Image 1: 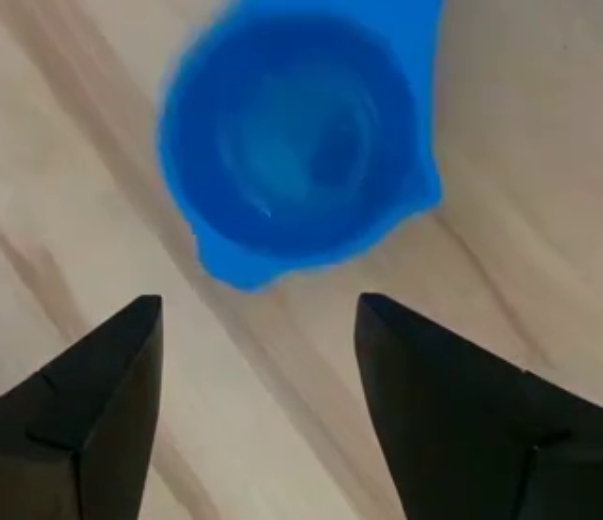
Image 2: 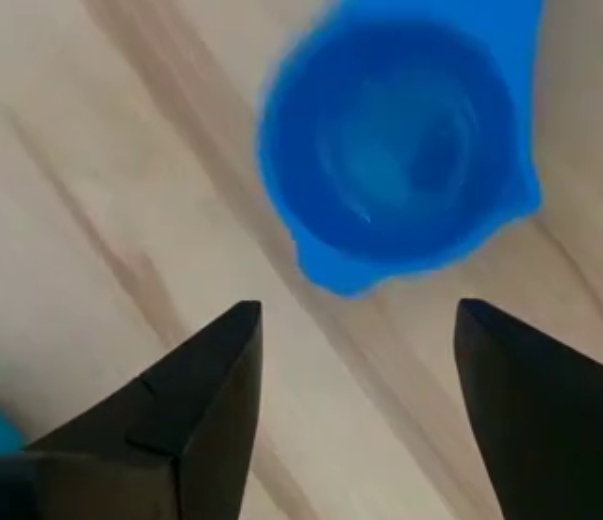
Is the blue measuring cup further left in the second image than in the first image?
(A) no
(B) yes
A
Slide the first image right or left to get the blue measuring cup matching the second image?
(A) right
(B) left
A
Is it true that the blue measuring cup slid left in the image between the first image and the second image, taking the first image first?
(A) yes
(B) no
B
